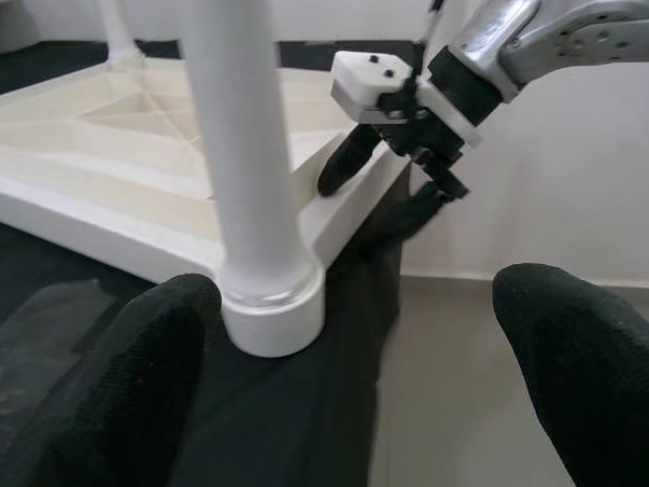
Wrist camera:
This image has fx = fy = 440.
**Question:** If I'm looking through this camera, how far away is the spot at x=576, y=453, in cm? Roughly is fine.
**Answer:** It's about 7 cm away.

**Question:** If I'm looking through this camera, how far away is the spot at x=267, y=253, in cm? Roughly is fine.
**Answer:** It's about 23 cm away.

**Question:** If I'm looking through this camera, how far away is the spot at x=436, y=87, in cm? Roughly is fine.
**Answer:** It's about 29 cm away.

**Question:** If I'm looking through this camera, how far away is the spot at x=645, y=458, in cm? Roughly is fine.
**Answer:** It's about 6 cm away.

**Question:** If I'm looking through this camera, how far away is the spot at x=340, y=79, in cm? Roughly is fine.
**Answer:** It's about 27 cm away.

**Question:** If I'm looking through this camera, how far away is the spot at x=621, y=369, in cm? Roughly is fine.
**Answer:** It's about 6 cm away.

